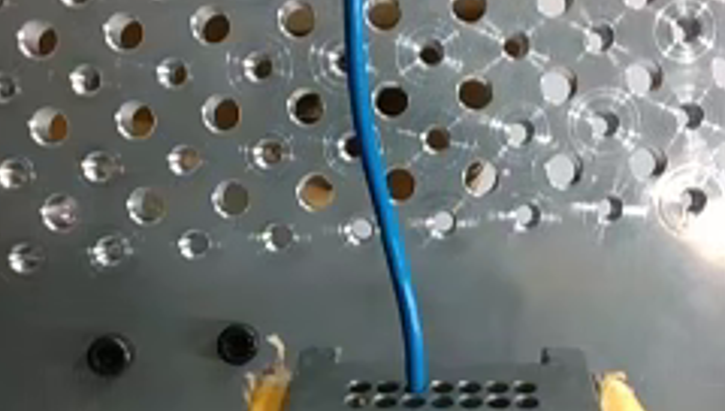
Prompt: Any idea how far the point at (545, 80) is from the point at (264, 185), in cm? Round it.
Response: 7 cm

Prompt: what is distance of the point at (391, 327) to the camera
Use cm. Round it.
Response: 22 cm

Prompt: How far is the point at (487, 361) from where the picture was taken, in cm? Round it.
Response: 22 cm

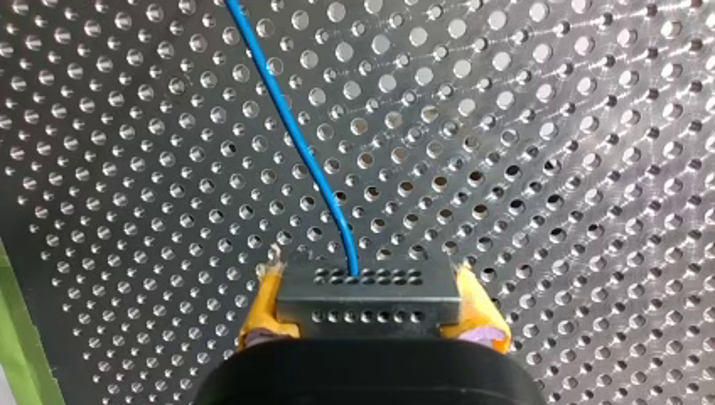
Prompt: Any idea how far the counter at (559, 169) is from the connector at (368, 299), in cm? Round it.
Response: 20 cm

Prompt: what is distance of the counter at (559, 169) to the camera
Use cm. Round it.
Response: 28 cm

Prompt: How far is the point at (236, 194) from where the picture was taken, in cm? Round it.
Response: 31 cm

